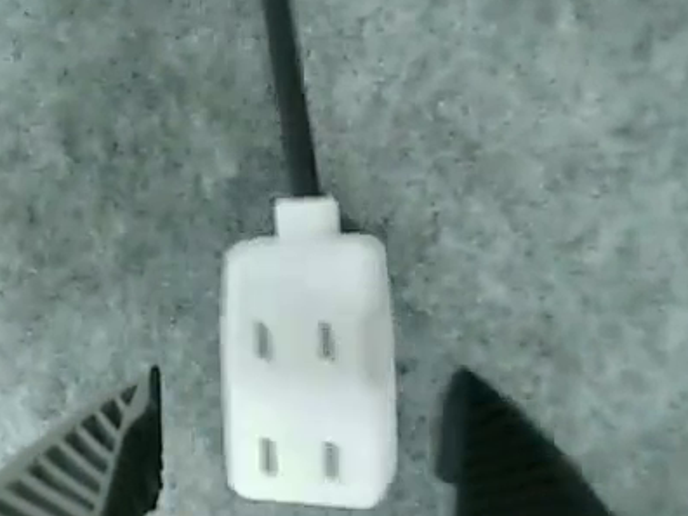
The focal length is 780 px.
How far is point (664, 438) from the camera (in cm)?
14.3
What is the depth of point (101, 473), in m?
0.101
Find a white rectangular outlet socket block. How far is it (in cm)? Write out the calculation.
Pixel: (308, 337)
Edges: (303, 200), (312, 504)
Apparent size = √((312 − 303)² + (504 − 200)²) = 304 px
Physical size ≈ 5.6 cm
Depth = focal length × physical size / apparent size = 780 × 5.6 / 304 = 14.4 cm
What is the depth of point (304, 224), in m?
0.145
